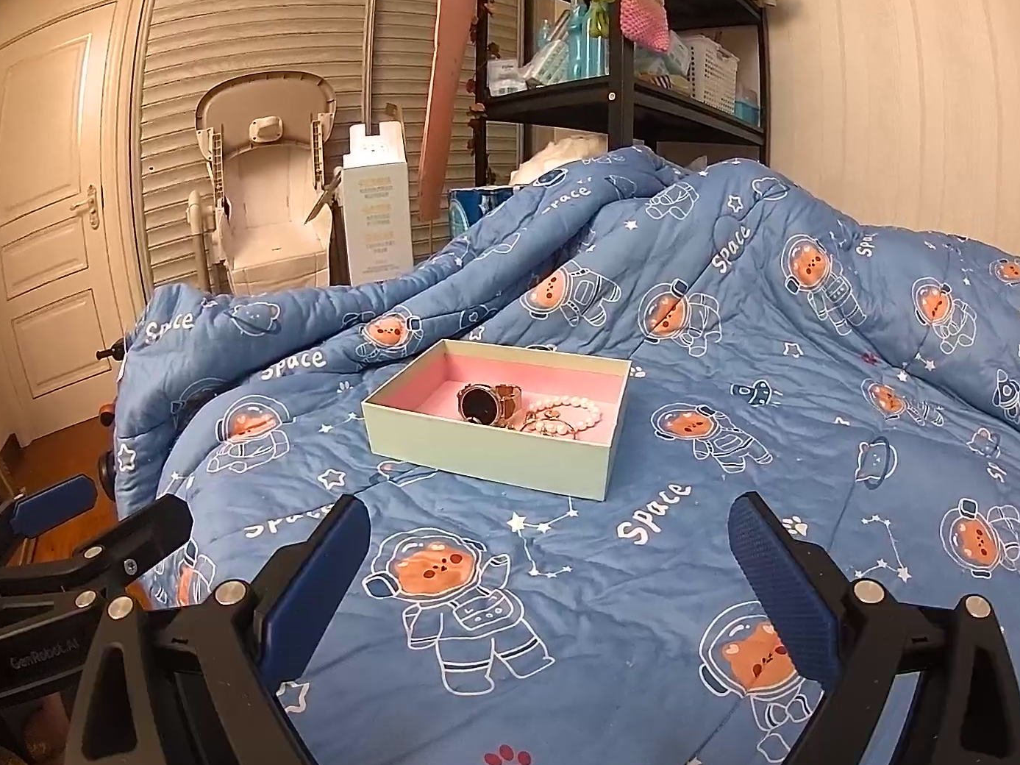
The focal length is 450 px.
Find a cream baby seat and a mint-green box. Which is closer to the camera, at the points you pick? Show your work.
Cream baby seat: at (269, 187), depth: about 120.7 cm
Mint-green box: at (490, 459), depth: about 32.8 cm
Depths: 32.8 < 120.7
Closer: mint-green box
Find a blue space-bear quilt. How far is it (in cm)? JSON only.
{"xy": [769, 349], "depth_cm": 50.0}
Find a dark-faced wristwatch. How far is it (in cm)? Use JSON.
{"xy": [480, 404], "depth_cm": 39.7}
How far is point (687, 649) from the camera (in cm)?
19.8
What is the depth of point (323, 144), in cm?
122.1
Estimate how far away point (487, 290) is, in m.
0.54
